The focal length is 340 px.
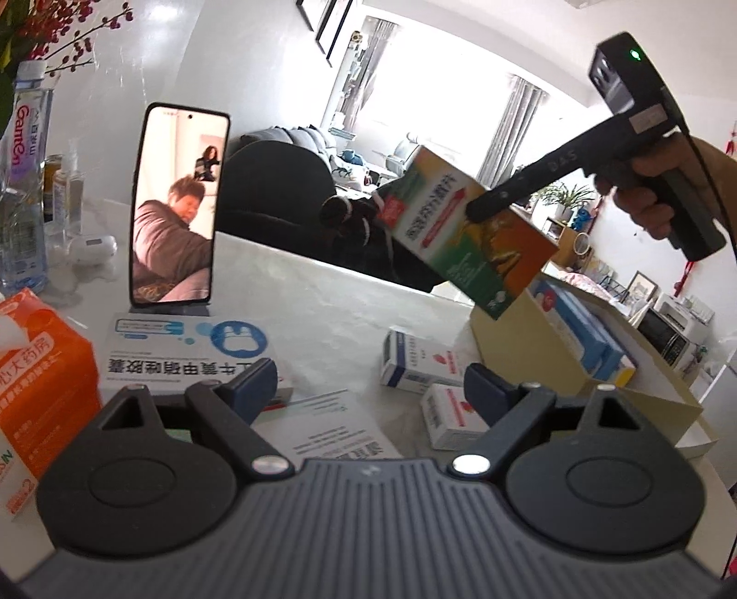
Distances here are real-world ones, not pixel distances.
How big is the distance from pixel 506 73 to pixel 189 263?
16.624 ft

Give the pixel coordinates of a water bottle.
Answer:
(23,184)

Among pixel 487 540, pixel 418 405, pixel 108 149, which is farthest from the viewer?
pixel 108 149

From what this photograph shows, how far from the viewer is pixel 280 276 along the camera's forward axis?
447 millimetres

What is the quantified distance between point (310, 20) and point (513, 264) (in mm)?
1779

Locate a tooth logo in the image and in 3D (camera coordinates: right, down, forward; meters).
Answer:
(239, 338), at (-0.097, 0.040, 0.239)

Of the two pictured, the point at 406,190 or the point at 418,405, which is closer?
the point at 406,190

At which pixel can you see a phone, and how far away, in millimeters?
(178, 208), 236 millimeters

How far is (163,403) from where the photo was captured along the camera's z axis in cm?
8.1

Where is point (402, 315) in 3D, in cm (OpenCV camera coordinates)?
(4.3, 4.2, 46.7)

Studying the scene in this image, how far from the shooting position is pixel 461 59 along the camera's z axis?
379.6 cm

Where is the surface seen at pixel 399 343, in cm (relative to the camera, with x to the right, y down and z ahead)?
(3.0, 6.0, 35.1)

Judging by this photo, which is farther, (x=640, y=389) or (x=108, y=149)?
(x=108, y=149)

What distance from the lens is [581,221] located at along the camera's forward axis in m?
3.046

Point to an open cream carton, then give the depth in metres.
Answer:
(521,350), 0.349 metres

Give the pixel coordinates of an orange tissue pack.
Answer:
[37,369]

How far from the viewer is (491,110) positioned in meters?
4.129

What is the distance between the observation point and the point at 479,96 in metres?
4.035

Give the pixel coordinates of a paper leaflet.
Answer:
[332, 424]

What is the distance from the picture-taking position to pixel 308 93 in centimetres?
224.8

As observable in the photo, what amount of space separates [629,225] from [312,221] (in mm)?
2910

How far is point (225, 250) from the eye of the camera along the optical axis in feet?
1.498

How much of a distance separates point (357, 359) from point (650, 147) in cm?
32.9
